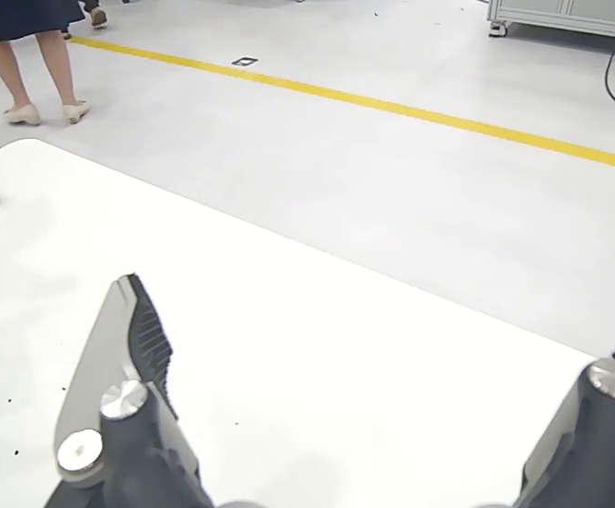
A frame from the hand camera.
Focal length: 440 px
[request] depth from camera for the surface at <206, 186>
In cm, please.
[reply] around 163.2 cm
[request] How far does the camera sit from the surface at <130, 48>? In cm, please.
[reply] around 278.4 cm
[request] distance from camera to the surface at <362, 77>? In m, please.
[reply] around 2.209 m
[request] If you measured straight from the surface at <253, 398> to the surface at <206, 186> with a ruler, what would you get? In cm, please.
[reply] around 137.5 cm
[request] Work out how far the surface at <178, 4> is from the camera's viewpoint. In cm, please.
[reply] around 349.1 cm
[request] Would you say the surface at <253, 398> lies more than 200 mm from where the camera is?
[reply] yes
